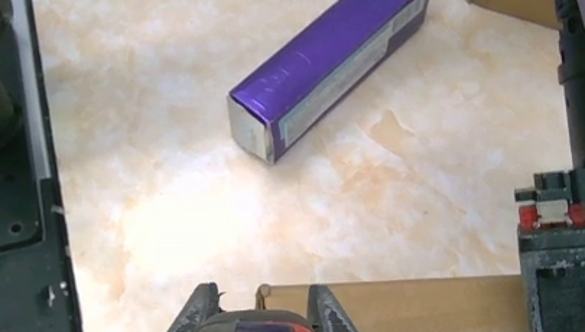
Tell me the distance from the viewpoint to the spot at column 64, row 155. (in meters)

0.454 meters

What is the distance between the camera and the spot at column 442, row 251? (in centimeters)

42.8 centimeters

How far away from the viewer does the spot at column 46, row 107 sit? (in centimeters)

47.9 centimeters

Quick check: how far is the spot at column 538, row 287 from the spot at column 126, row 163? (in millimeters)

334 millimeters

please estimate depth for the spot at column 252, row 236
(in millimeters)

428 millimeters

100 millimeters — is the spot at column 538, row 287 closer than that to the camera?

nope

